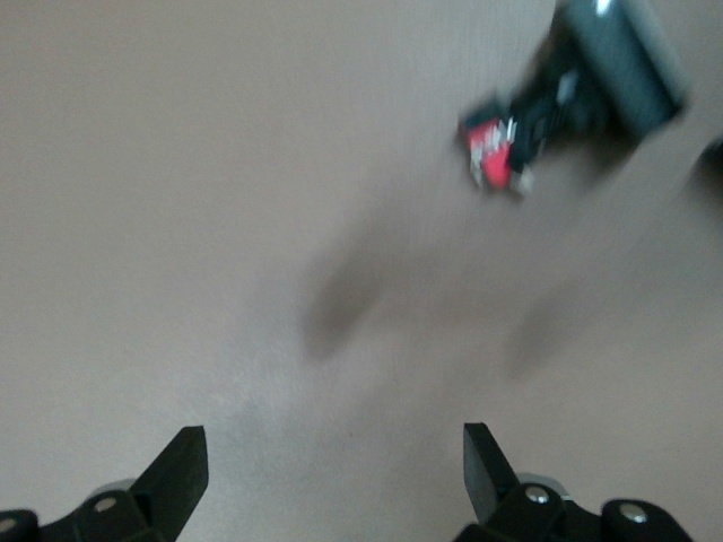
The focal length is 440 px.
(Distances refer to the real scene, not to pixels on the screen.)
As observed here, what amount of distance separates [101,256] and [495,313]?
0.581 ft

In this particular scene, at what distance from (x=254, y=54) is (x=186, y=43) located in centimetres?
3.0

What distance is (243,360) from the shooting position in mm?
197

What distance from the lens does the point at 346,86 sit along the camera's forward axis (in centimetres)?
17.1

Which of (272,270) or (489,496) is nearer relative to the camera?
(489,496)

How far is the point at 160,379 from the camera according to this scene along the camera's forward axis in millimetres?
205

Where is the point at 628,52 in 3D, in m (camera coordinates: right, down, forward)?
(0.077, -0.064, 0.126)

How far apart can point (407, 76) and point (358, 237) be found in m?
0.065

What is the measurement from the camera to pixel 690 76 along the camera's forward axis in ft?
0.497

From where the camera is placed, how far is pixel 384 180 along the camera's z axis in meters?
0.174

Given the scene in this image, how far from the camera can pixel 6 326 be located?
0.702 ft

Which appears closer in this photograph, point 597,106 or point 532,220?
point 597,106

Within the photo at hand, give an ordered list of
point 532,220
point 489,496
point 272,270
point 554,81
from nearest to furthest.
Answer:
point 489,496
point 554,81
point 532,220
point 272,270

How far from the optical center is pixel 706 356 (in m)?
0.166

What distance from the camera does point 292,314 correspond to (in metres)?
0.190

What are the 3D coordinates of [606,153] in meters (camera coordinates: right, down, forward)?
(0.089, -0.044, 0.159)

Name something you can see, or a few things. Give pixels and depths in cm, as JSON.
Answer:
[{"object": "push button", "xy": [565, 107], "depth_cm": 14.0}]

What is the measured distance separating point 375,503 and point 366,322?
85 mm
